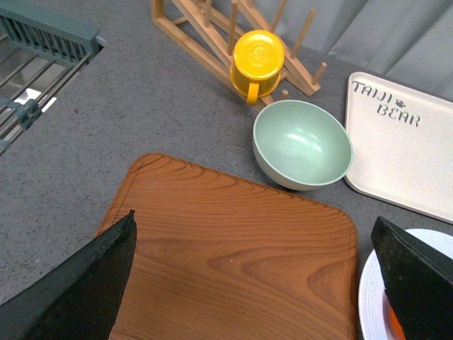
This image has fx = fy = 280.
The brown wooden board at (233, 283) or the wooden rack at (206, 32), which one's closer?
It's the brown wooden board.
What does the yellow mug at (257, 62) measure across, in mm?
65mm, roughly.
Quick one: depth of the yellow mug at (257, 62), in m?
It's about 0.363m away.
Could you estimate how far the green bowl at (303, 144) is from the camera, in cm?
Looks like 42.2cm.
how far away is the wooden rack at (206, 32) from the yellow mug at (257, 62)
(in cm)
The distance is about 12.8cm.
